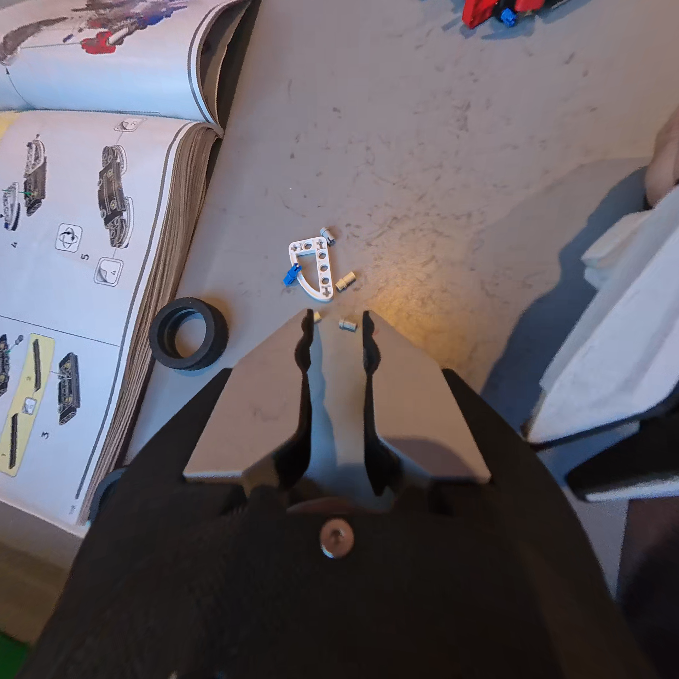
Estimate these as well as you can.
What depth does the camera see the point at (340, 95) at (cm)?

19.1

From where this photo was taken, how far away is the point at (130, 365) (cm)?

16.5

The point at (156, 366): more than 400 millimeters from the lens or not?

No.

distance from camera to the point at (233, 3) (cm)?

19.0

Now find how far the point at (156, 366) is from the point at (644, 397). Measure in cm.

21.3

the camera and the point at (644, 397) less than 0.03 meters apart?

No.

